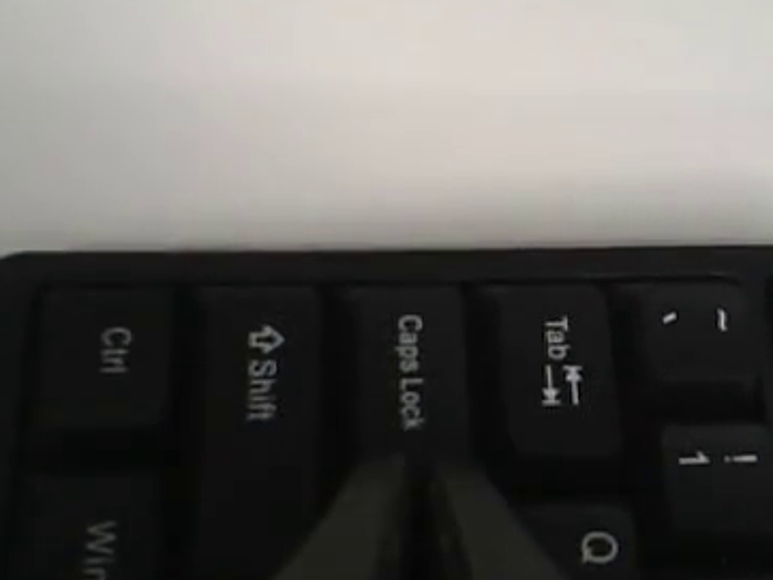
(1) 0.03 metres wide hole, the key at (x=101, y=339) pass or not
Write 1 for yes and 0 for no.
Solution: 1
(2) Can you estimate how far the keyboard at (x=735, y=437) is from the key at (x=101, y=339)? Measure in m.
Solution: roughly 0.08 metres
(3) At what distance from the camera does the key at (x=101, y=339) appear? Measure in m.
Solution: roughly 0.13 metres
